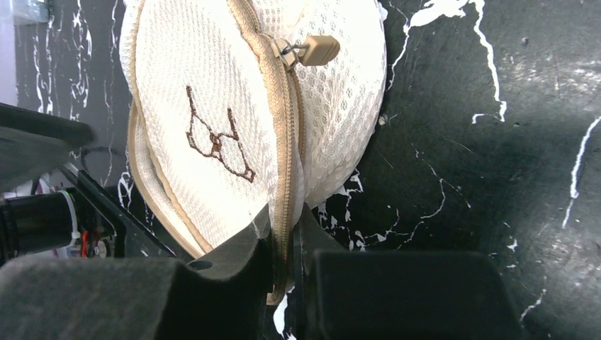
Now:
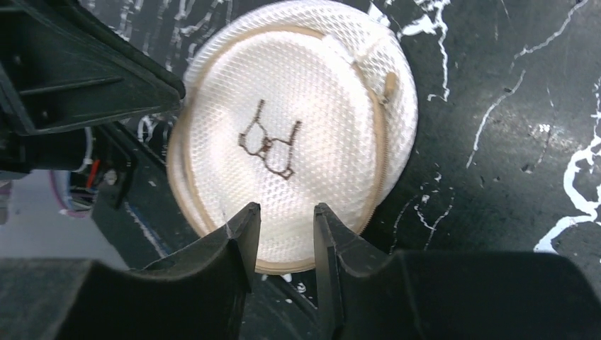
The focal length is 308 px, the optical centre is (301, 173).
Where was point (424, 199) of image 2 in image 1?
hidden
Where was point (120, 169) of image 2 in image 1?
[109, 239]
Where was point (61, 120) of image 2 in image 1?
moved
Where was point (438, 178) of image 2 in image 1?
[513, 246]
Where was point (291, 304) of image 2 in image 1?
out of view
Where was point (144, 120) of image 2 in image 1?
[121, 183]
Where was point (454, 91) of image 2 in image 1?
[516, 104]
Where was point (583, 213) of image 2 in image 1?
out of view
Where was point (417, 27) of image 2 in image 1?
[432, 11]
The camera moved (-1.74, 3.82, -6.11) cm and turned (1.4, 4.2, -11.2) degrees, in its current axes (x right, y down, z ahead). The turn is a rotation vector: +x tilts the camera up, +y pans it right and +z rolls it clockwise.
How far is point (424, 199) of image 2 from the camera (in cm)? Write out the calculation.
In image 1: hidden, so can't triangulate
Depth by eye ≈ 17.5 cm
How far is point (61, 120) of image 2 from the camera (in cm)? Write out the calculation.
In image 1: it moved, so can't triangulate
Depth by eye ≈ 18.1 cm
